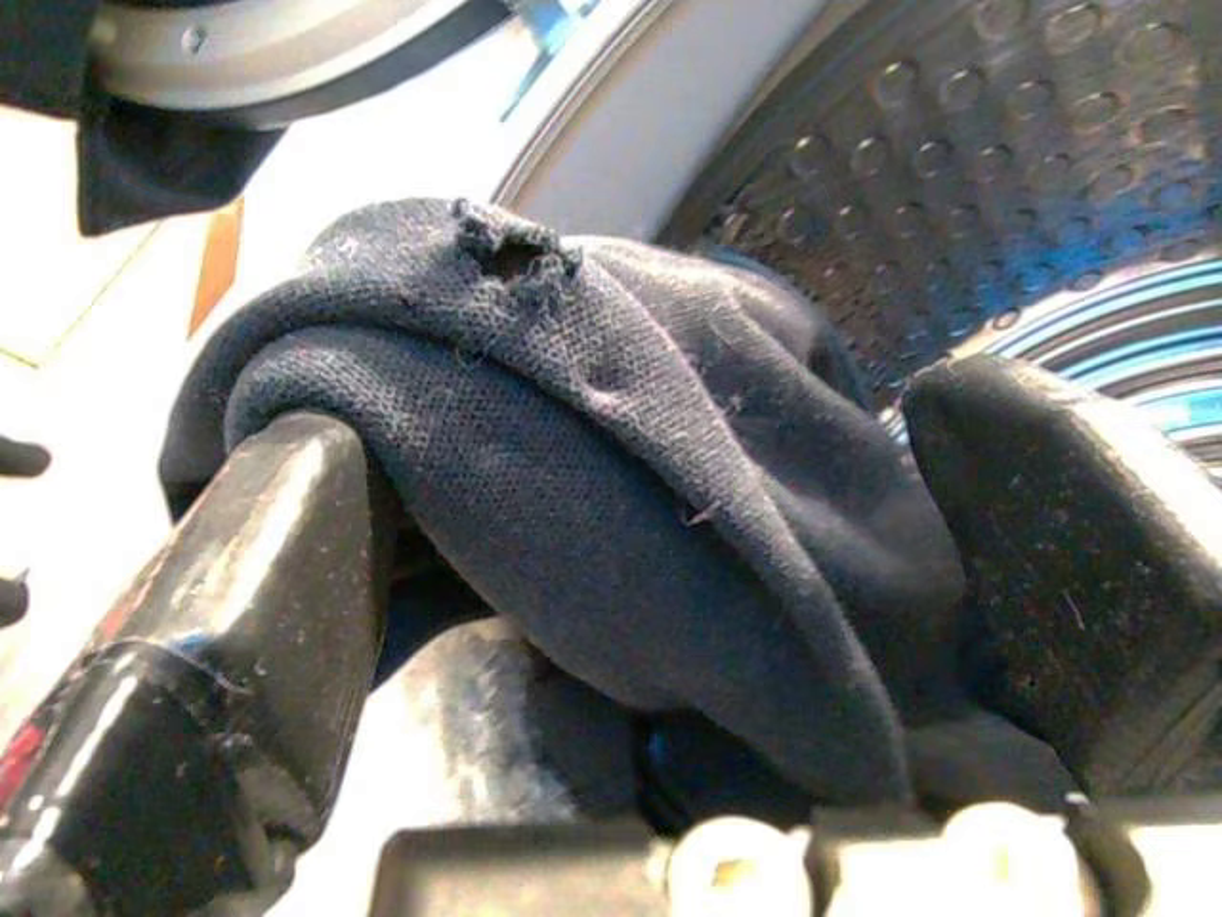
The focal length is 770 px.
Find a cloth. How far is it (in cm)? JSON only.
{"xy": [600, 419], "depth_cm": 8.1}
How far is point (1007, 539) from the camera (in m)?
0.083
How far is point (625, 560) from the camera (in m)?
0.085
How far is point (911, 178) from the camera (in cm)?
36.3
